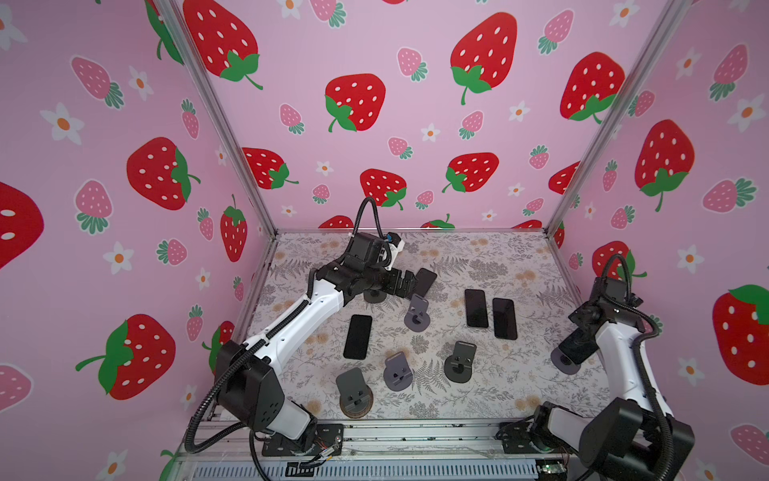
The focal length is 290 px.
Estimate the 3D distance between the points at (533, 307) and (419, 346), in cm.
43.1
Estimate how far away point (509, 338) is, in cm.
93.0
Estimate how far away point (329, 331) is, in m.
0.949
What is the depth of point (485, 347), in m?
0.915
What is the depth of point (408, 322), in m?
0.966
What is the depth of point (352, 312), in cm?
98.7
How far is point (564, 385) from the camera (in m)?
0.844
